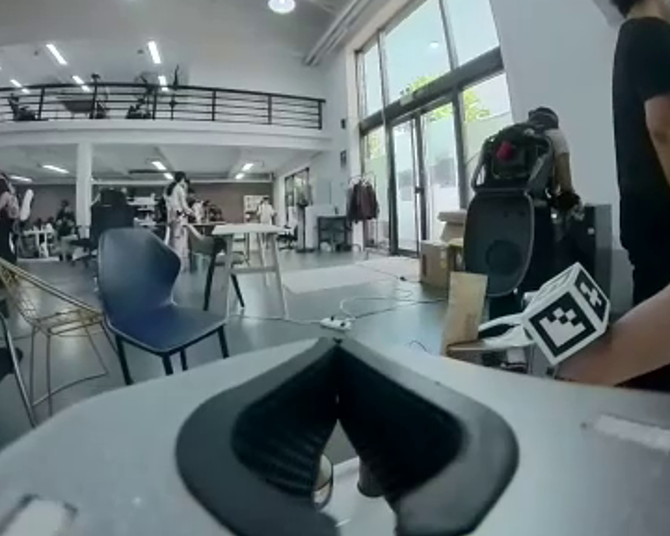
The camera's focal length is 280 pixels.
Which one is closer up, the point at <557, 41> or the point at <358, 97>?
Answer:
point at <557, 41>
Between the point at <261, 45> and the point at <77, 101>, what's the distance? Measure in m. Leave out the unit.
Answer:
4.40
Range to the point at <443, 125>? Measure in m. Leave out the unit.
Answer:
3.60
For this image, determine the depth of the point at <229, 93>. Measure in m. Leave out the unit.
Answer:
5.14
